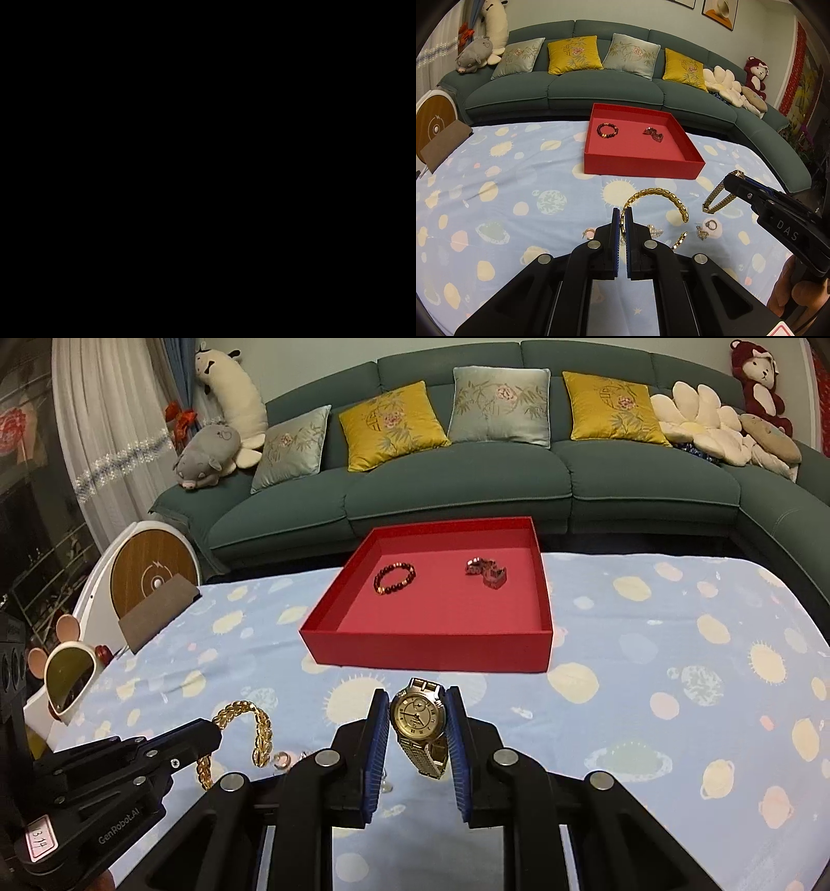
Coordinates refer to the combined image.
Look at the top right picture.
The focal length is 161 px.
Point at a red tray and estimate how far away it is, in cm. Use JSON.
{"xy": [641, 168], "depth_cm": 29.4}
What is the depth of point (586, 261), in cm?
6.4
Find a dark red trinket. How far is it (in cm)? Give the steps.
Pixel: (653, 134)
Endpoints: (645, 128), (662, 139)
Apparent size = √((662 − 645)² + (139 − 128)²) = 20 px
Physical size ≈ 5.5 cm
Depth = focal length × physical size ÷ apparent size = 161 × 5.5 ÷ 20 = 44.3 cm
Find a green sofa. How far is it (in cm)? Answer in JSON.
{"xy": [602, 88], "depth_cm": 82.5}
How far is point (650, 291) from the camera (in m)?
0.17
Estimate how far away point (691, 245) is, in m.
0.22
